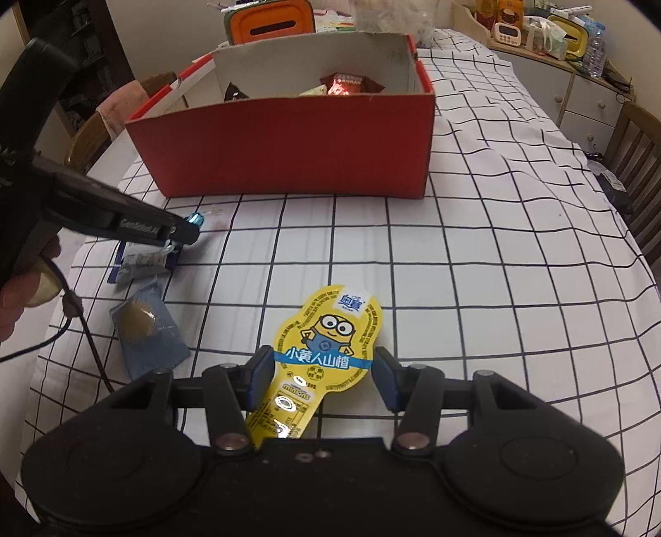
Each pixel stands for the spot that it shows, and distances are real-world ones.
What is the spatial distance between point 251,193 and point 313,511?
0.29 metres

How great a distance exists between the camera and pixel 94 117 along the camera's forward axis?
0.52 metres

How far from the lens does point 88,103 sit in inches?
83.02

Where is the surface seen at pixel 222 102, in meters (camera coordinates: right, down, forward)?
(-0.077, -0.136, 0.197)

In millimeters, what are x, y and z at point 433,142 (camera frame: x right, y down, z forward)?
(126, -159, 314)

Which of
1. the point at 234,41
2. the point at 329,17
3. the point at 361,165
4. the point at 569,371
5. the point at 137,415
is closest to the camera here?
the point at 137,415

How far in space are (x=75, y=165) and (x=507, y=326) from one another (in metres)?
0.79

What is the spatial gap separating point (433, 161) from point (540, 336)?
0.673ft

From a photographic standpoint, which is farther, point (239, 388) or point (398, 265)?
point (398, 265)

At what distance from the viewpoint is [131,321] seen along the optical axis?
207 millimetres

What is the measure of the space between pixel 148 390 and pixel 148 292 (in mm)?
175

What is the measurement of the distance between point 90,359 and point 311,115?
10.95 inches

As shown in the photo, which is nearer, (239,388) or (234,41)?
(239,388)

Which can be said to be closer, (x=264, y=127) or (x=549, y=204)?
(x=264, y=127)

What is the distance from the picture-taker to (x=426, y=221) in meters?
0.25

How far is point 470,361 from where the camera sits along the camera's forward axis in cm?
18.4

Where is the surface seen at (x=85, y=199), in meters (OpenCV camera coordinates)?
(-0.109, -0.037, 0.106)

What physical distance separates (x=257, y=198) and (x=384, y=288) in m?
0.15

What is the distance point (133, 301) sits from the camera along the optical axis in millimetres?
216

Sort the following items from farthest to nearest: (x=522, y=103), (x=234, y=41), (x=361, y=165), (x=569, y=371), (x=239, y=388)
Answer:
1. (x=234, y=41)
2. (x=522, y=103)
3. (x=361, y=165)
4. (x=569, y=371)
5. (x=239, y=388)

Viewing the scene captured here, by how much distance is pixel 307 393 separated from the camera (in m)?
0.13

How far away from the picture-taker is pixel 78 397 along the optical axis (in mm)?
192

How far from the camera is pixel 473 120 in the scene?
0.33 m
